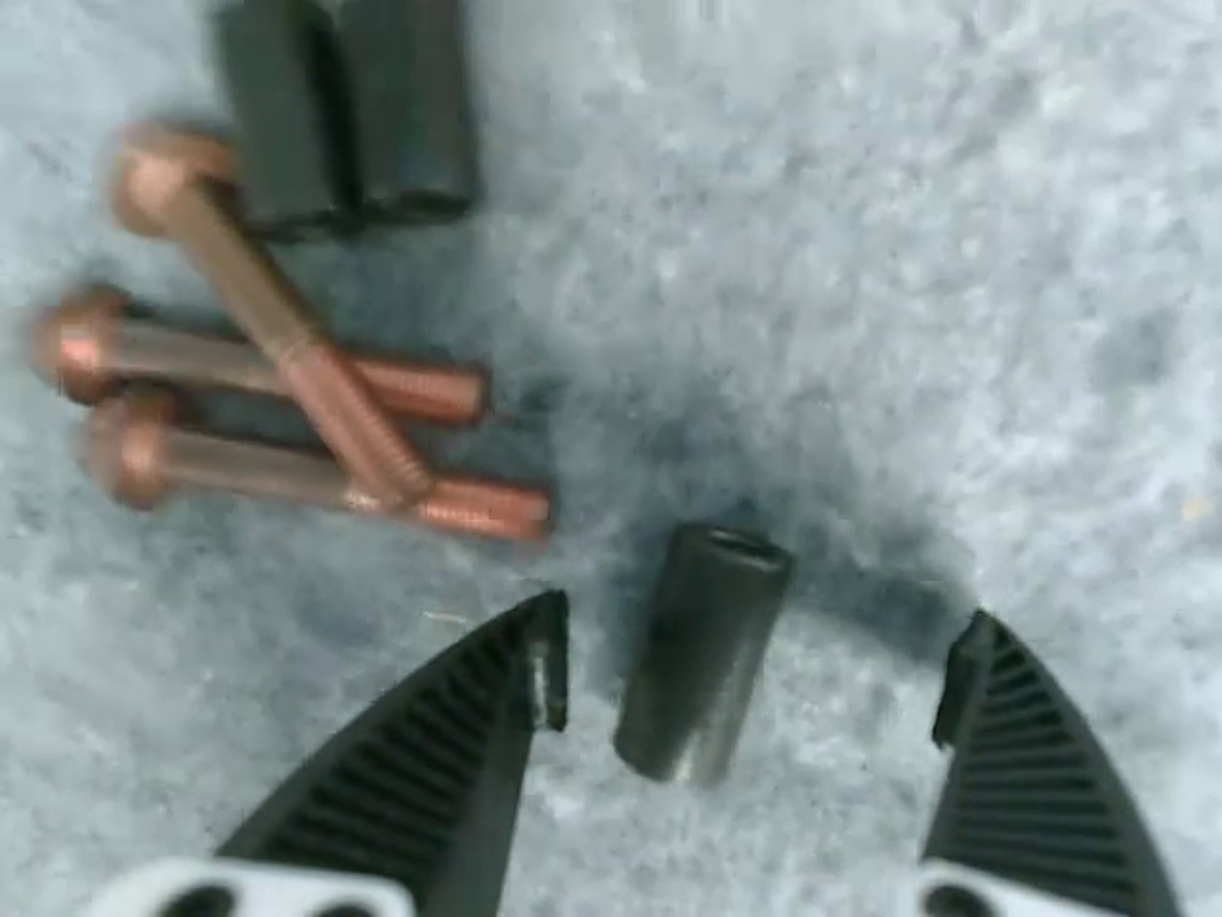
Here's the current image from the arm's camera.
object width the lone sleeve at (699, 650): 16 millimeters
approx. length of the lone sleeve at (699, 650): 36 millimeters
